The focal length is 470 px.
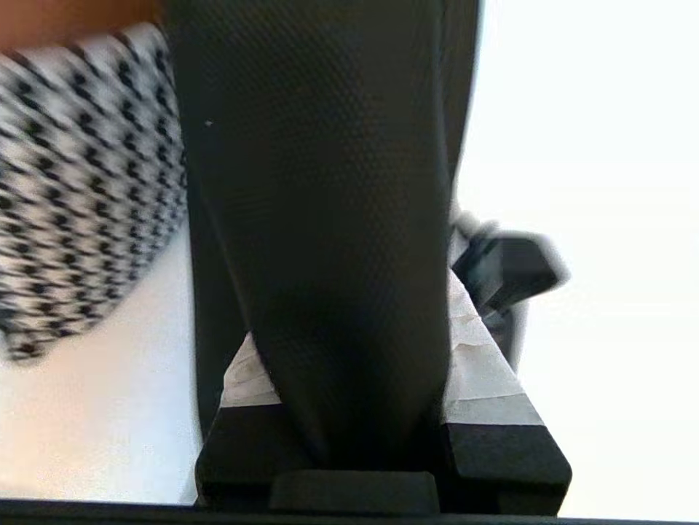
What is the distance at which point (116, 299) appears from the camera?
33.1 centimetres

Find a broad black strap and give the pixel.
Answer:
[323,183]

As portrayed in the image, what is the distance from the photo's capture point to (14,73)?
0.602ft

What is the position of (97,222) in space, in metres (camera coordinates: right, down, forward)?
(-0.146, -0.023, 0.264)

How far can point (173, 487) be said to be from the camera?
0.940 ft

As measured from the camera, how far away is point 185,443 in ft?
1.00

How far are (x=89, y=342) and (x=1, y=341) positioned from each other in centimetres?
5.3

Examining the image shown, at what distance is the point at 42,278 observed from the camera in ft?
0.86

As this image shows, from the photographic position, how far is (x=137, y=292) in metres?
0.36

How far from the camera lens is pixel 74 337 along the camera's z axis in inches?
12.68

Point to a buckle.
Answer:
(505, 267)

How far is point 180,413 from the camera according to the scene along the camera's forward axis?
31.6 cm

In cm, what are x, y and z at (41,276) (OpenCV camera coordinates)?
(-17.8, 0.8, 26.1)
